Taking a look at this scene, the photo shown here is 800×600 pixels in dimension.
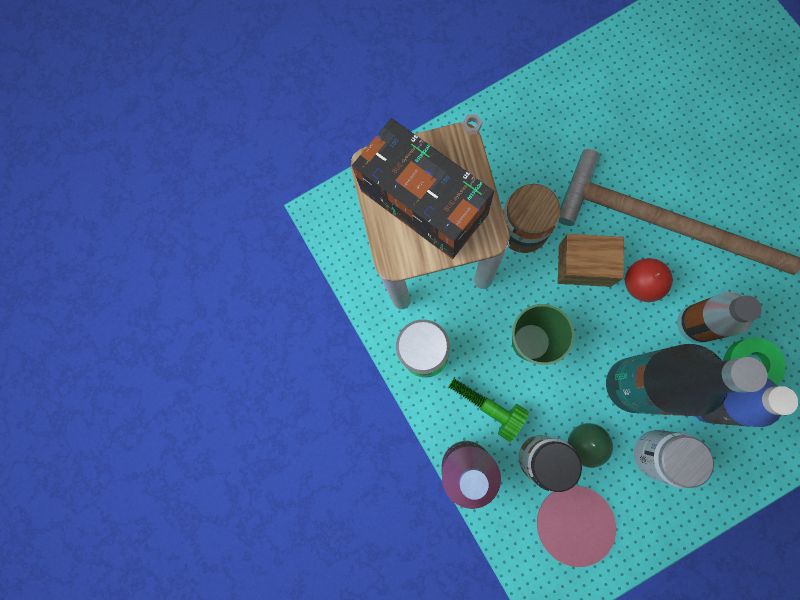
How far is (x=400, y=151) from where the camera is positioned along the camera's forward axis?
576 mm

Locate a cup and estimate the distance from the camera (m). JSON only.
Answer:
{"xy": [542, 334], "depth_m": 0.810}

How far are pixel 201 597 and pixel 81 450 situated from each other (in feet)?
1.692

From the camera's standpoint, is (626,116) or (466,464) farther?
(626,116)

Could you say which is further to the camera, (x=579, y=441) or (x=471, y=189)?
(x=579, y=441)

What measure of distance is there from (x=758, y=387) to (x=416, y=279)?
45.8 centimetres

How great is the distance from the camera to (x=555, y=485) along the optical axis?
2.206 feet

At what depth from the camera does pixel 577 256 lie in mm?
772

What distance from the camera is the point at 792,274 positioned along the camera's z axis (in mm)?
795

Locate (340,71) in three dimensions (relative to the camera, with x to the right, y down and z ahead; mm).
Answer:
(-178, -685, 1739)

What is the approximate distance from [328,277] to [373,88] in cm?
105.6

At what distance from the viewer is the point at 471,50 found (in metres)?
1.721

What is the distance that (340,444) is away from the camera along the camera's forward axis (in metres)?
1.547

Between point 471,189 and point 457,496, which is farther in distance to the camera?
point 457,496

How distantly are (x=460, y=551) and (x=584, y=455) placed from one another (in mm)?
873

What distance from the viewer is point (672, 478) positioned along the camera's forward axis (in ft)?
2.217

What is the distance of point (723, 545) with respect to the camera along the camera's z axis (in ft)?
4.726

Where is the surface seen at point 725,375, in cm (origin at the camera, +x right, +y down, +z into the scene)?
(28.6, 6.6, 50.9)
